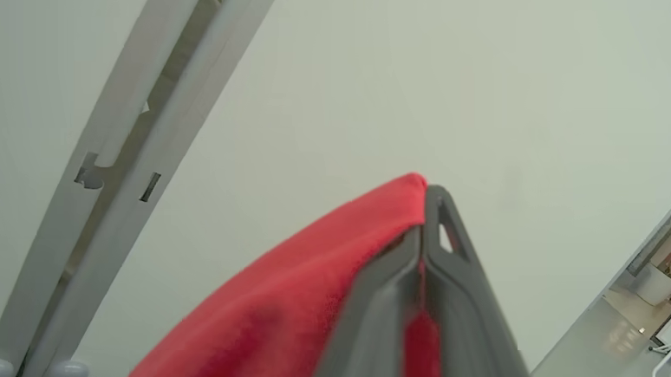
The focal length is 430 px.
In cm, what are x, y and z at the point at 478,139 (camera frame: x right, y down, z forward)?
(19.4, -6.7, 55.3)

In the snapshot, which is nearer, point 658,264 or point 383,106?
point 383,106

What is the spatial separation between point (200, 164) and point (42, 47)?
16.2 centimetres

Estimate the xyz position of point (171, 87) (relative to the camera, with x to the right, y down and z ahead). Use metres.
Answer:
(-0.150, -0.094, 0.415)

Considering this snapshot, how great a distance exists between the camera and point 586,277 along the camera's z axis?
2.777ft

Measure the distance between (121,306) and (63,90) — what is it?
252mm

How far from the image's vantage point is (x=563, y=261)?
2.570 ft

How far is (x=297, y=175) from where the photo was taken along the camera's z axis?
0.50 metres

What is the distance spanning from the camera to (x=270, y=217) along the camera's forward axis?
52.1 cm

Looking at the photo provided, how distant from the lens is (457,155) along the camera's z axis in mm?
556

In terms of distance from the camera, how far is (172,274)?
0.52 meters

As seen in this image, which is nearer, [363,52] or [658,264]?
[363,52]

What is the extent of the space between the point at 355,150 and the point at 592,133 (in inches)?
15.94

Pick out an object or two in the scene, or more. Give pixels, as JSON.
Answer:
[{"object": "red garment", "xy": [242, 337]}]

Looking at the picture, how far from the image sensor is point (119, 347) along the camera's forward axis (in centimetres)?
54.6

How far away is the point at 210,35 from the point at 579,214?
26.47 inches

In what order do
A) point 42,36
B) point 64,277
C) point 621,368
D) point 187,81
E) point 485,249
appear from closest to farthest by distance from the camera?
point 42,36 → point 187,81 → point 64,277 → point 485,249 → point 621,368

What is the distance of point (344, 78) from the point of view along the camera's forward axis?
451 mm
